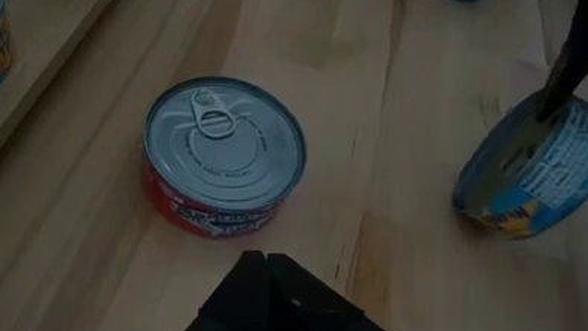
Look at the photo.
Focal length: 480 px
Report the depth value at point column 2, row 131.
200 mm
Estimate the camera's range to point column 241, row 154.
249 mm
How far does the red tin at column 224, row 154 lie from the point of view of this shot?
245 mm
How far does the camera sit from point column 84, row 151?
253 mm
